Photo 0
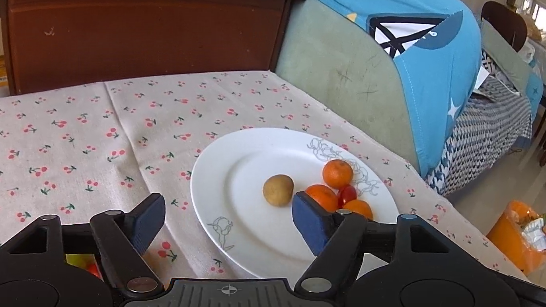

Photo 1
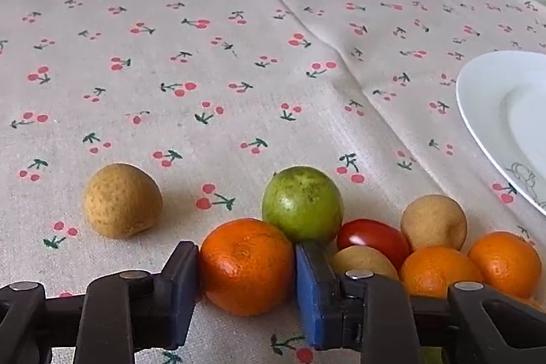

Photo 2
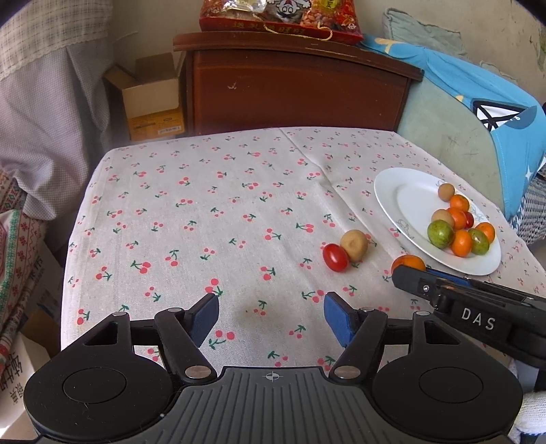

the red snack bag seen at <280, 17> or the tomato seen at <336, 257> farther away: The red snack bag.
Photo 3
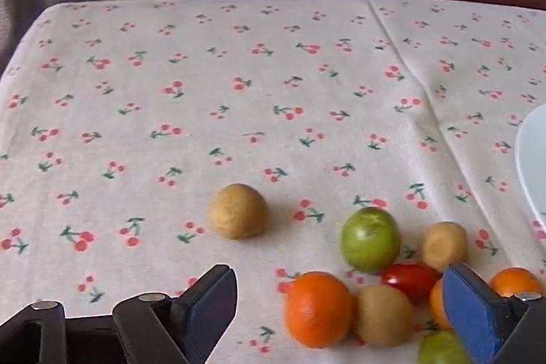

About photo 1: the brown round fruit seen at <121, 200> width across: 28 mm.
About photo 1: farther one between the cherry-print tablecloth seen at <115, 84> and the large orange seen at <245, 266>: The cherry-print tablecloth.
